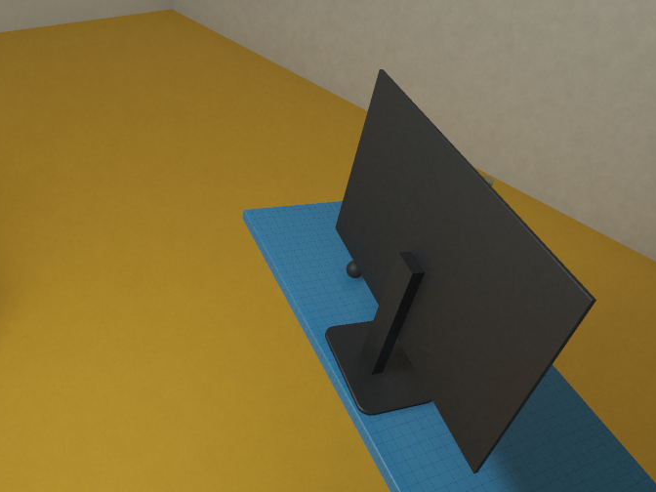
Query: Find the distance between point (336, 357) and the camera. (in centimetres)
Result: 114.6 centimeters
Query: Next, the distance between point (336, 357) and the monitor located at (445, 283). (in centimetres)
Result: 32.6 centimeters
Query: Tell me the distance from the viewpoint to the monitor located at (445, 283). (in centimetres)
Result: 92.3 centimeters
